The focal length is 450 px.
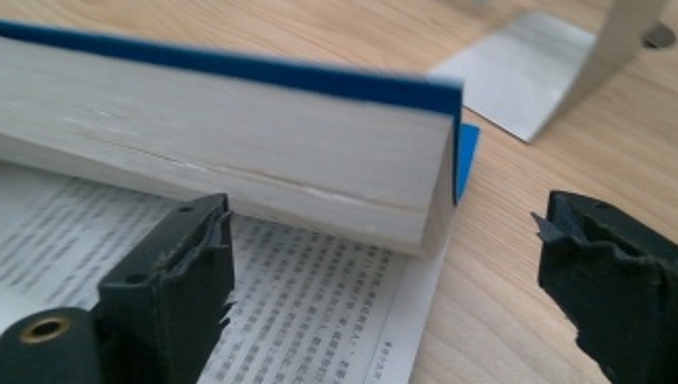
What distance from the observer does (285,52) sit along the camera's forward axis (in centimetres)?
31.4

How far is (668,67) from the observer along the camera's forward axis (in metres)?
0.30

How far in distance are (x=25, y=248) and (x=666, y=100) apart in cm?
37.0

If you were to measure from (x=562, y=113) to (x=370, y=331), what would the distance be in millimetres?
179

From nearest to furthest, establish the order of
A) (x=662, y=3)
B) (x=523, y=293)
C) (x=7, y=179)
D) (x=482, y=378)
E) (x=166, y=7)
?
1. (x=482, y=378)
2. (x=523, y=293)
3. (x=7, y=179)
4. (x=662, y=3)
5. (x=166, y=7)

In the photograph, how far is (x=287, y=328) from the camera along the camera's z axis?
188mm

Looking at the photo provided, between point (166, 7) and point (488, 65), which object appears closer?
point (488, 65)

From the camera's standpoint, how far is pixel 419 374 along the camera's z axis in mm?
176

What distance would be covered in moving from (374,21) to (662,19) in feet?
0.74

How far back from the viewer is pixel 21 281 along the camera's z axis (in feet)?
0.66

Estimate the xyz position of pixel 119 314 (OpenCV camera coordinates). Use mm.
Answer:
(-31, 17, 63)

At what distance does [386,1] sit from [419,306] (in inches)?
10.34

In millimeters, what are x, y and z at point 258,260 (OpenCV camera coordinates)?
(-37, 31, 209)

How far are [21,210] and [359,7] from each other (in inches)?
10.49

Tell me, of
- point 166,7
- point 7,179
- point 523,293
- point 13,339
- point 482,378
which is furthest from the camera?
point 166,7

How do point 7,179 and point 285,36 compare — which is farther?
point 285,36

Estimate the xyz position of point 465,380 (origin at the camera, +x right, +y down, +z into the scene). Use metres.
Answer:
(0.049, 0.073, 0.175)

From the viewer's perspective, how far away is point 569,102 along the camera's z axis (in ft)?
0.86

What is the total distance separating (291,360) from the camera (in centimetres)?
18.0

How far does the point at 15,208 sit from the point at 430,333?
210 mm

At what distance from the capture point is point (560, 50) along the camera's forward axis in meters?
0.31

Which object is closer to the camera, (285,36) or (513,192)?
(513,192)

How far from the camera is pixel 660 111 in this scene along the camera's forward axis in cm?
27.3
